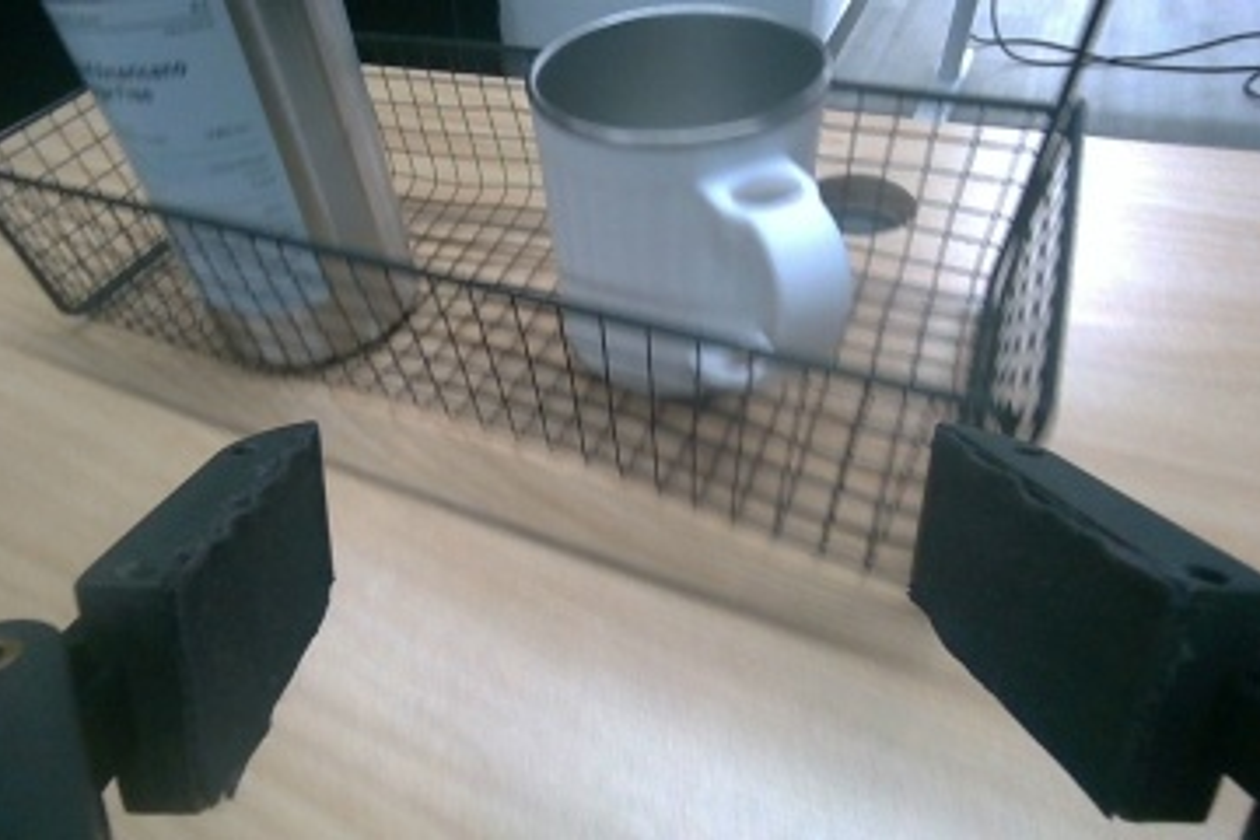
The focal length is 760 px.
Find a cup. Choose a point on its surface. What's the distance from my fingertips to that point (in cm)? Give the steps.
Where the fingertips would meet: at (615, 463), depth ≈ 11.2 cm
Cup: at (677, 92), depth ≈ 26.3 cm
Ahead = object depth − fingertip depth = 26.3 − 11.2 = 15.1 cm
Right of the fingertips ≈ 3.3 cm
Down from the fingertips ≈ -12.0 cm
Distance = √(ahead² + right² + down²) = √(15.1² + 3.3² + (-12.0)²) = 19.6 cm
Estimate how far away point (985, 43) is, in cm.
175.7
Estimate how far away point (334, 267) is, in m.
0.275
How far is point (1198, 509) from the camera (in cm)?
21.6
